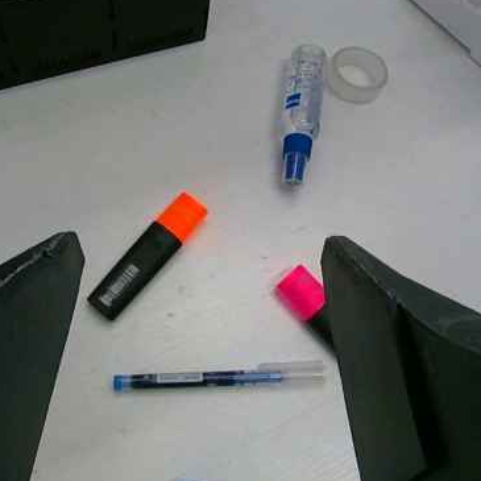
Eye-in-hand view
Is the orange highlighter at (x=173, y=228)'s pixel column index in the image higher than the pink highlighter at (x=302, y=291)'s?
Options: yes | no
no
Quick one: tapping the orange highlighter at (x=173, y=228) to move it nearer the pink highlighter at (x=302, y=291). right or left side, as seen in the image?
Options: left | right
left
